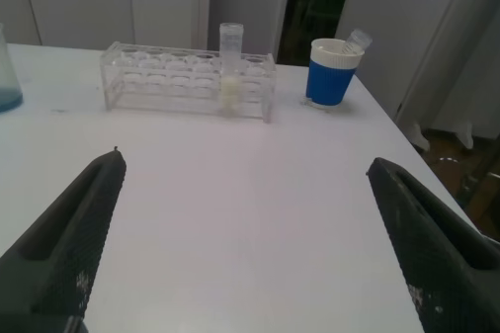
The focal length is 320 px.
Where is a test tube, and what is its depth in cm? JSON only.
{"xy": [359, 41], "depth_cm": 46.9}
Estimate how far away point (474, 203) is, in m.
1.417
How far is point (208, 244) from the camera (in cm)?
28.5
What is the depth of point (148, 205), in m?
0.317
